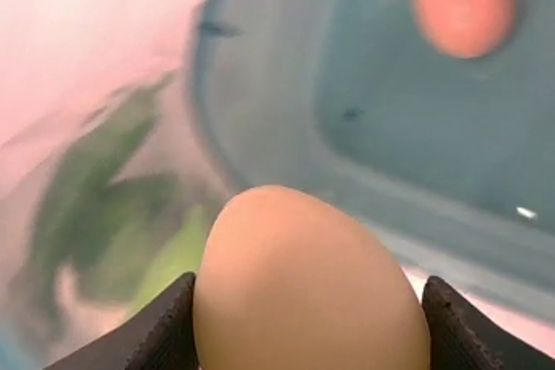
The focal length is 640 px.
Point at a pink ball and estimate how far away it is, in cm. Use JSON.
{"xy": [461, 2], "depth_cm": 32.5}
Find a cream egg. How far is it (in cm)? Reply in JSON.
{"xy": [312, 326], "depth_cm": 12.8}
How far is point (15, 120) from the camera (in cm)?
48.7
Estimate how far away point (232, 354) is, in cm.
13.3
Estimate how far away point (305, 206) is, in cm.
14.2
